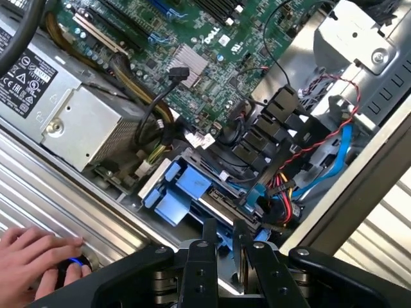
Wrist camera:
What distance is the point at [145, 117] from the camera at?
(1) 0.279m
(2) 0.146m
1
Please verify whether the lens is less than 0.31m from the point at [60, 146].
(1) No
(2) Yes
2
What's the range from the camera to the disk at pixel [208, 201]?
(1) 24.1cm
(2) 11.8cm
1
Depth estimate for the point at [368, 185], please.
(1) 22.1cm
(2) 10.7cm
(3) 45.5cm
1
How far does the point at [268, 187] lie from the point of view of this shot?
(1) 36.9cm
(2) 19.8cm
2
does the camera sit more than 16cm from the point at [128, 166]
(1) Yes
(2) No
1
